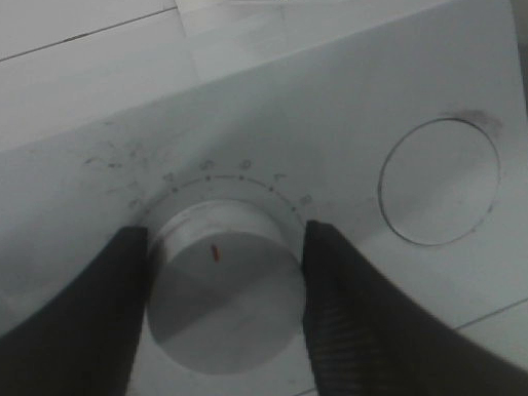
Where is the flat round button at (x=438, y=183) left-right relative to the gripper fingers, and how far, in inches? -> right: 2.2 in
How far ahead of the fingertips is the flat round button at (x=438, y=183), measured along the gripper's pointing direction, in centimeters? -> 1.9 cm
